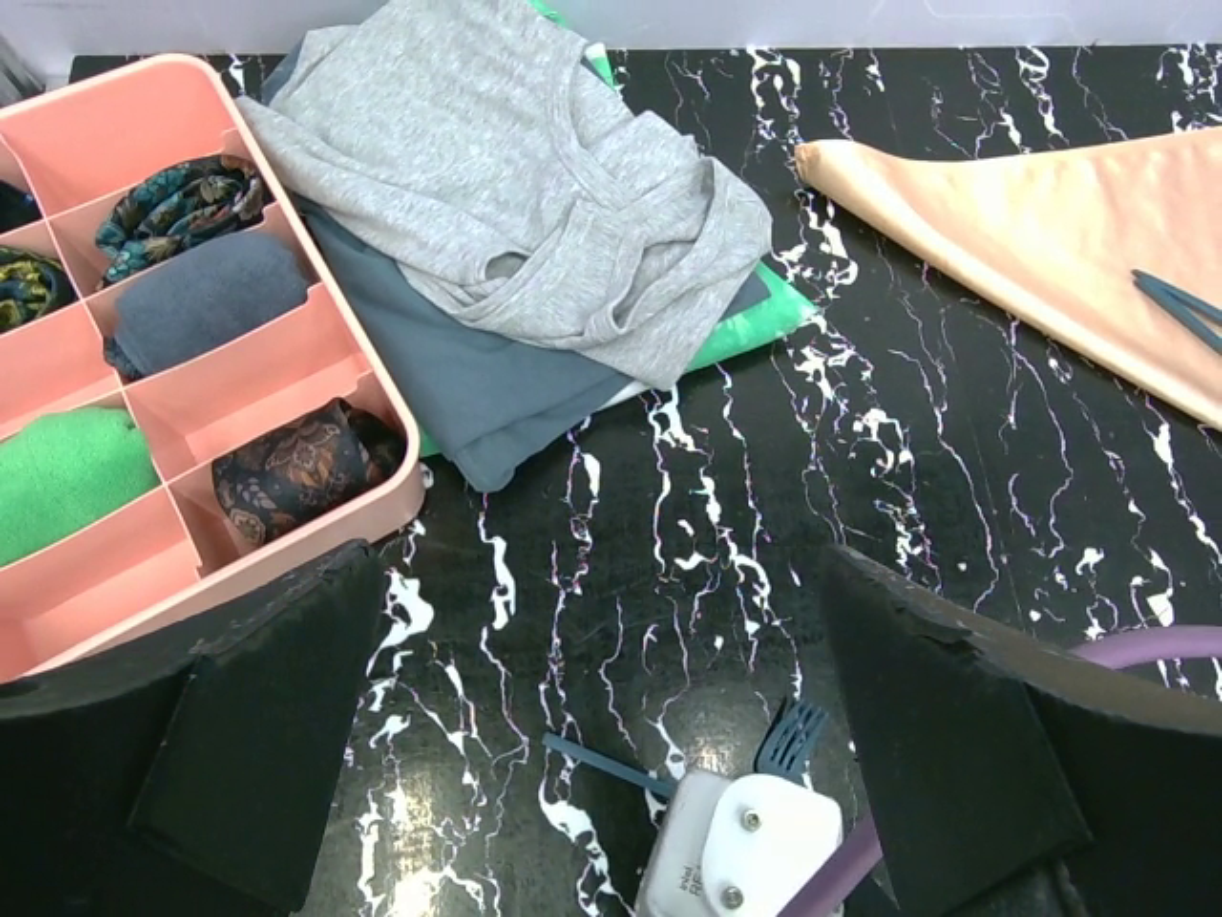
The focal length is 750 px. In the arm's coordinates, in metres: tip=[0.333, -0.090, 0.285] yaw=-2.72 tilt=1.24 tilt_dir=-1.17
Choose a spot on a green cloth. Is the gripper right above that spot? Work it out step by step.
Green cloth: pixel (73, 467)
Spot straight below the gripper: (573, 686)
Gap right in the image ≈ -0.237 m
Gap up in the image ≈ 0.084 m
Image right, in the arm's axes = (cos(yaw), sin(yaw)) = (cos(-2.72), sin(-2.72)) = (-0.912, -0.409)
Image up, in the arm's axes = (-sin(yaw), cos(yaw)) = (0.409, -0.912)
Move = gap right × image right + gap up × image up = -0.237 × (-0.912, -0.409) + 0.084 × (0.409, -0.912) = (0.251, 0.020) m
Goal = tip + move = (0.333, -0.090) + (0.251, 0.020) = (0.584, -0.070) m
Length of the move = √(0.251² + 0.020²) = 0.252 m
Lined up (within 0.02 m)? 0.252 ≥ 0.02, so no
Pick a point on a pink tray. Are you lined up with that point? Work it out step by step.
Pink tray: pixel (163, 558)
Spot straight below the gripper: (573, 686)
Gap right in the image ≈ -0.227 m
Gap up in the image ≈ 0.061 m
Image right, in the arm's axes = (cos(yaw), sin(yaw)) = (cos(-2.72), sin(-2.72)) = (-0.912, -0.409)
Image up, in the arm's axes = (-sin(yaw), cos(yaw)) = (0.409, -0.912)
Move = gap right × image right + gap up × image up = -0.227 × (-0.912, -0.409) + 0.061 × (0.409, -0.912) = (0.232, 0.037) m
Goal = tip + move = (0.333, -0.090) + (0.232, 0.037) = (0.565, -0.053) m
Length of the move = √(0.232² + 0.037²) = 0.235 m
Lined up (within 0.02 m)? 0.235 ≥ 0.02, so no
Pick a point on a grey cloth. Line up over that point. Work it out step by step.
Grey cloth: pixel (554, 218)
Spot straight below the gripper: (573, 686)
Gap right in the image ≈ -0.022 m
Gap up in the image ≈ 0.260 m
Image right, in the arm's axes = (cos(yaw), sin(yaw)) = (cos(-2.72), sin(-2.72)) = (-0.912, -0.409)
Image up, in the arm's axes = (-sin(yaw), cos(yaw)) = (0.409, -0.912)
Move = gap right × image right + gap up × image up = -0.022 × (-0.912, -0.409) + 0.260 × (0.409, -0.912) = (0.126, -0.228) m
Goal = tip + move = (0.333, -0.090) + (0.126, -0.228) = (0.459, -0.318) m
Length of the move = √(0.126² + (-0.228)²) = 0.260 m
Lined up to begin with (within 0.02 m)? 0.260 ≥ 0.02, so no
